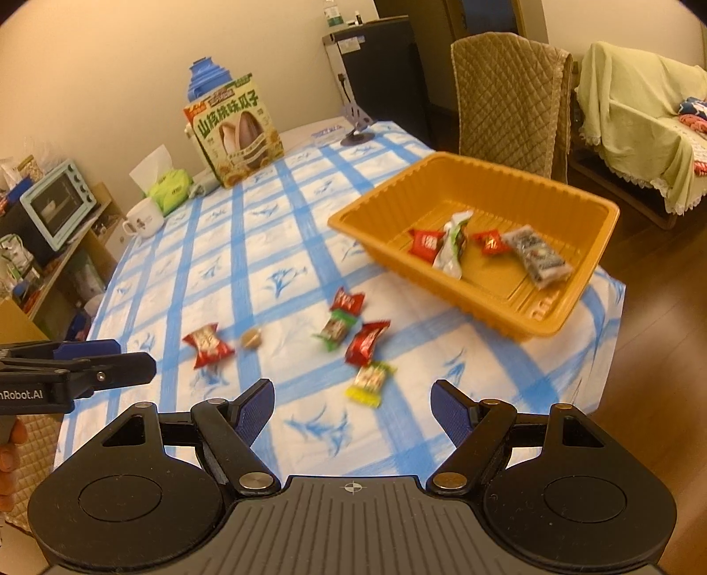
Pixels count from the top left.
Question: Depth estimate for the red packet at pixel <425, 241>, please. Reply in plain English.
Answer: The red packet at pixel <425, 241> sits 35.6cm from the camera.

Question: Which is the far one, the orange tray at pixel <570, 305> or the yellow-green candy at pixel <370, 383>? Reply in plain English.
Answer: From the camera's viewpoint, the farther of the orange tray at pixel <570, 305> and the yellow-green candy at pixel <370, 383> is the yellow-green candy.

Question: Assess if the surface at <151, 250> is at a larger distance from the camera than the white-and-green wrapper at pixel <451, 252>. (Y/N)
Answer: Y

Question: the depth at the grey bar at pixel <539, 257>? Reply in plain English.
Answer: Looking through the camera, the grey bar at pixel <539, 257> is about 29.9cm away.

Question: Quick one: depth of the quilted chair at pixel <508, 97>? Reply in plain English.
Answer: The quilted chair at pixel <508, 97> appears at a camera distance of 71.0cm.

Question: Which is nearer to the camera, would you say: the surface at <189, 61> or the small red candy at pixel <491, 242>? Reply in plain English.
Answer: Of the surface at <189, 61> and the small red candy at pixel <491, 242>, the camera is closer to the small red candy at pixel <491, 242>.

